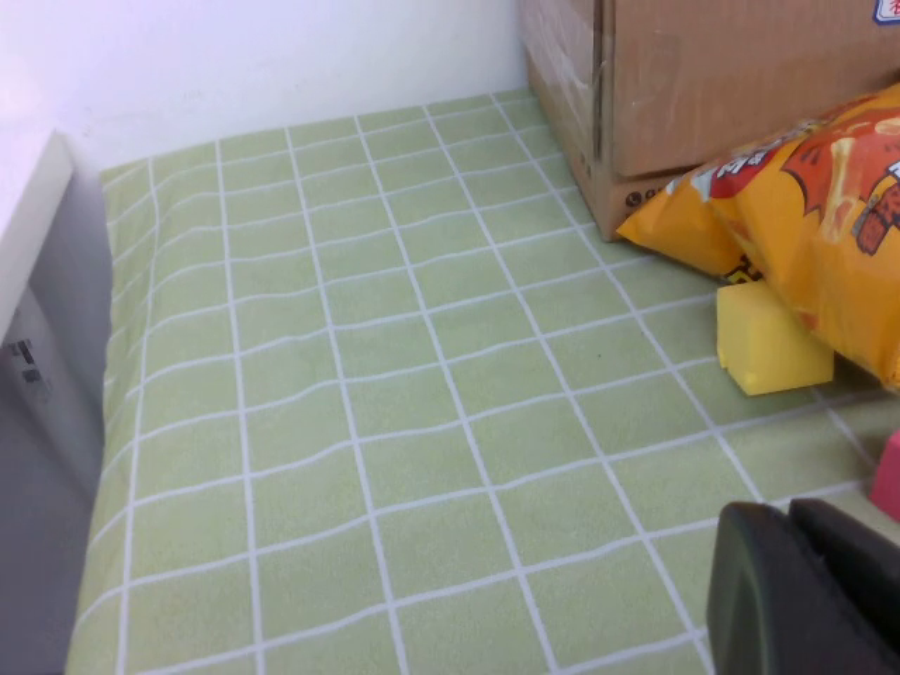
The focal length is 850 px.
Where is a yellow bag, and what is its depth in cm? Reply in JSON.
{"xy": [816, 196], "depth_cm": 30.4}
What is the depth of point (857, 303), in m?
0.27
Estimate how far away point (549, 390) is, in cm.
38.6
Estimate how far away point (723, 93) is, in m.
0.40
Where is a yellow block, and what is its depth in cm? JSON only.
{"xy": [772, 336], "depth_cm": 34.8}
